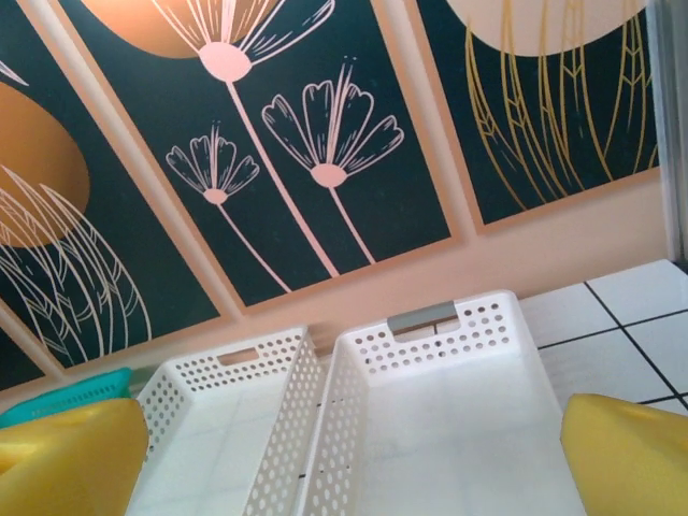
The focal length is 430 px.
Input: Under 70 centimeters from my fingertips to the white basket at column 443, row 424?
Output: yep
